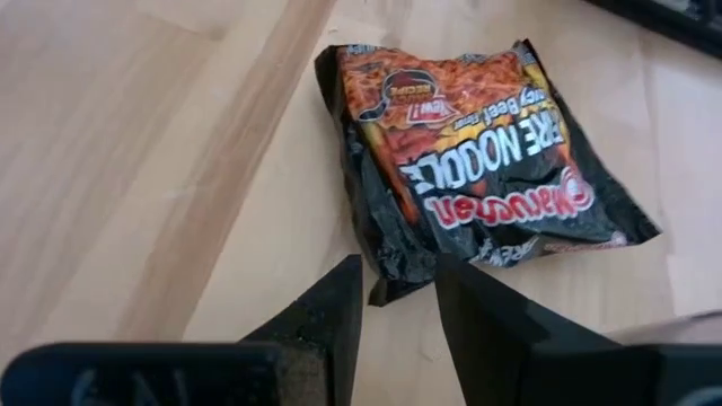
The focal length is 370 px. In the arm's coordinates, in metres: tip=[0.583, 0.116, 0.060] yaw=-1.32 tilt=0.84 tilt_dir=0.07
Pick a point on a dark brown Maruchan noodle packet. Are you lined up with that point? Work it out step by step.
Dark brown Maruchan noodle packet: pixel (480, 182)
Going straight down, the gripper lands at: (366, 299)
Error right in the image: about 0.045 m
Error up in the image: about 0.046 m
Image right, in the arm's axes = (cos(yaw), sin(yaw)) = (cos(-1.32), sin(-1.32)) = (0.248, -0.969)
Image up, in the arm's axes = (-sin(yaw), cos(yaw)) = (0.969, 0.248)
Move = error right * image right + error up * image up = 0.045 * (0.248, -0.969) + 0.046 * (0.969, 0.248) = (0.056, -0.032) m
New position = tip + move = (0.583, 0.116) + (0.056, -0.032) = (0.639, 0.084) m
Length of the move = sqrt(0.056^2 + (-0.032)^2) = 0.064 m
Lined up (within 0.02 m)? 0.064 >= 0.02, so no
